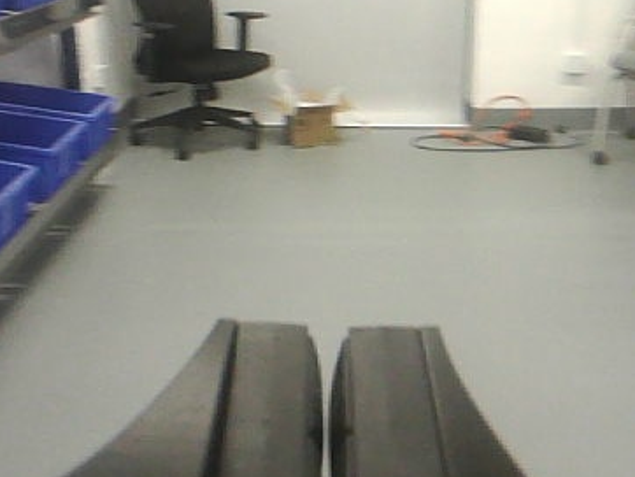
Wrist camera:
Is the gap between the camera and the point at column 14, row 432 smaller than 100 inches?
yes
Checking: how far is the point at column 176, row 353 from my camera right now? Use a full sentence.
Measured from the camera, the point at column 176, row 353 is 213.5 centimeters away.
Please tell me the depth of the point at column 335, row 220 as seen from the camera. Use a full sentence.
Relative to the camera, the point at column 335, row 220 sits at a depth of 303.0 centimeters.
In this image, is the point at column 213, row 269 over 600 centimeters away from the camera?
no
